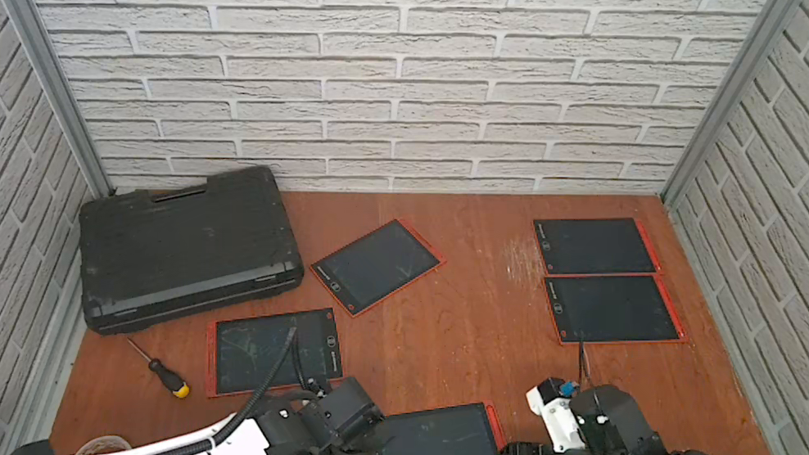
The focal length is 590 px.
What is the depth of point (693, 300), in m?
1.07
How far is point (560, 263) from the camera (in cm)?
112.2
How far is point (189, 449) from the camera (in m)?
0.52
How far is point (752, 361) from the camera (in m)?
1.02
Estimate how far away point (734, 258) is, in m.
1.07
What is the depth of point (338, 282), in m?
1.08
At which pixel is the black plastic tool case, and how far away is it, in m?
(219, 244), 1.057 m
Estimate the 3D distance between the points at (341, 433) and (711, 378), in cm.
68.9
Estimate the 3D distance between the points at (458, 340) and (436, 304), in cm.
8.1
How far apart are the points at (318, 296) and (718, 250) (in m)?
0.76
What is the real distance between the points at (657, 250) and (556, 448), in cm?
59.4
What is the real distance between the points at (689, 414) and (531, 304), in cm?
29.9
